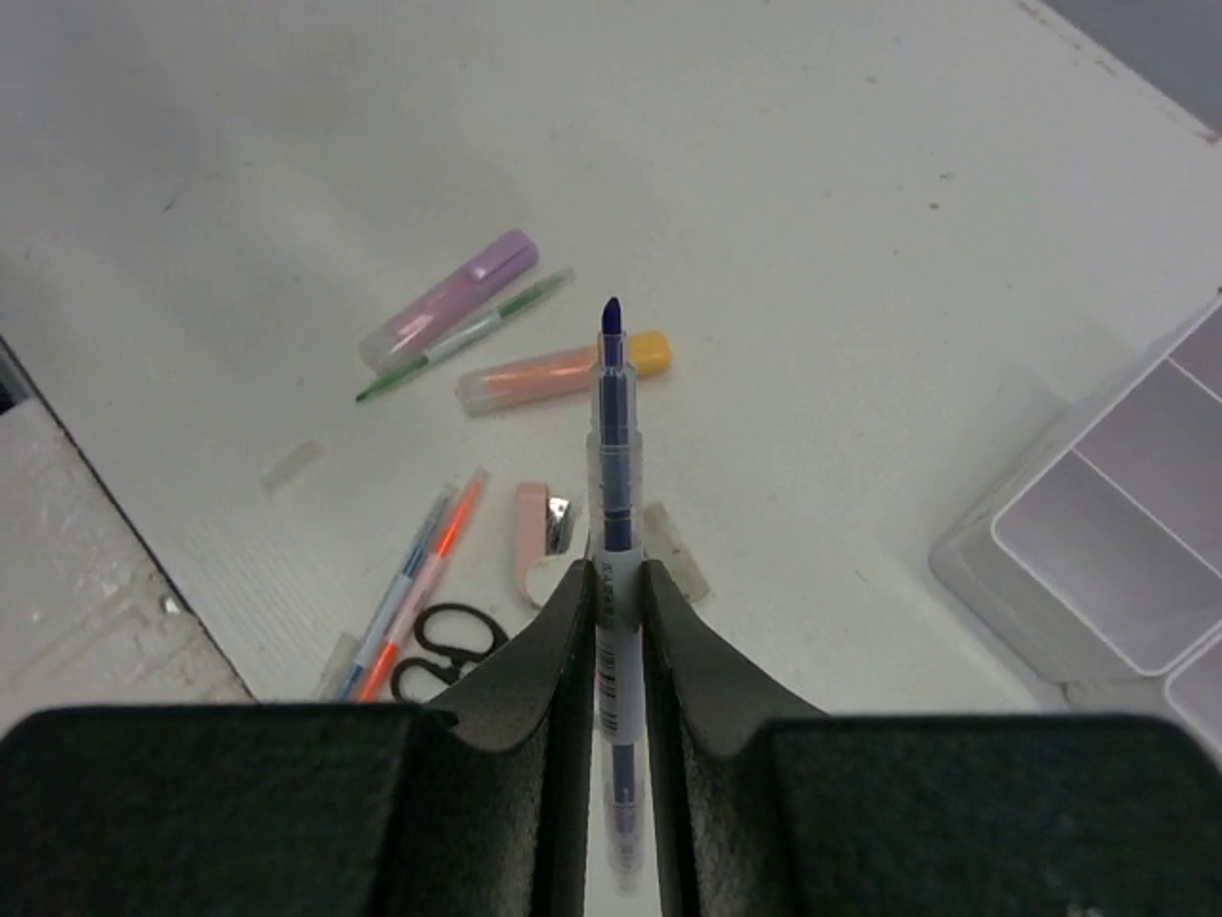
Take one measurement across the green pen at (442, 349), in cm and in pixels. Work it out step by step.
Real size: about 14.5 cm
Endpoints: (357, 402), (570, 271)
Size in the image = sqrt((570 - 357)^2 + (402 - 271)^2) = 250 px
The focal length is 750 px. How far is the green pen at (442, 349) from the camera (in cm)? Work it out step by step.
Distance = focal length * real size / size in the image = 750 * 14.5 / 250 = 43.5 cm
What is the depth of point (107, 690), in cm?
35.4
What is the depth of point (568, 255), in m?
0.455
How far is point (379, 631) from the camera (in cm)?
37.0
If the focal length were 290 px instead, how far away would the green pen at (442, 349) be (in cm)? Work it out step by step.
Distance = focal length * real size / size in the image = 290 * 14.5 / 250 = 16.8 cm
